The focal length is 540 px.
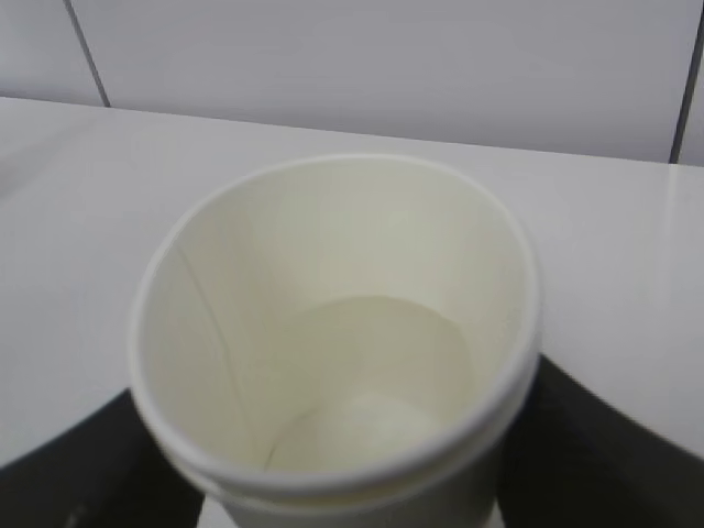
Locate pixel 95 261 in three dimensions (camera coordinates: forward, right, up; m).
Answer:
(0.267, -0.128, -0.009)

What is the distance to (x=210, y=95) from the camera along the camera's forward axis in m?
0.397

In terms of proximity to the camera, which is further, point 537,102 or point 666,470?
point 537,102

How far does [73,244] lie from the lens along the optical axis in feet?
0.927

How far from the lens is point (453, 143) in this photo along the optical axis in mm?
311

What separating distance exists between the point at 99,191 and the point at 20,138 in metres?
0.146

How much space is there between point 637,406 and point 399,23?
8.99 inches

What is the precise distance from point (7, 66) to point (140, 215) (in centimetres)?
32.3

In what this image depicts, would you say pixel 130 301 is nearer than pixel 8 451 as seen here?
No

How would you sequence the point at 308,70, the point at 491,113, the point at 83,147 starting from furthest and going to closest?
the point at 83,147 > the point at 308,70 > the point at 491,113

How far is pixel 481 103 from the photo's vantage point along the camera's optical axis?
307 mm

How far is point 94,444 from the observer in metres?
0.074

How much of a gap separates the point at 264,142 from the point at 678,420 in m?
0.271

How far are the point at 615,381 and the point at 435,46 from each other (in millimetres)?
203

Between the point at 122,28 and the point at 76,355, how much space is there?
0.920 feet

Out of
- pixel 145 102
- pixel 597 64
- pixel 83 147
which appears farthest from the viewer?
pixel 145 102

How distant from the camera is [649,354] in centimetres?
17.8

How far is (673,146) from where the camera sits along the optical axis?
273mm

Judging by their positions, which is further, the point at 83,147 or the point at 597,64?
the point at 83,147

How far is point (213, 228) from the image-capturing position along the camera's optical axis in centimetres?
10.9

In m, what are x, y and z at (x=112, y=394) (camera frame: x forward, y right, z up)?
(0.196, -0.087, -0.054)

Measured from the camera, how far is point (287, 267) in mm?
123

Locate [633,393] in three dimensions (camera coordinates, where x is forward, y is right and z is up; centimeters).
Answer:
(16.7, 8.5, -4.6)
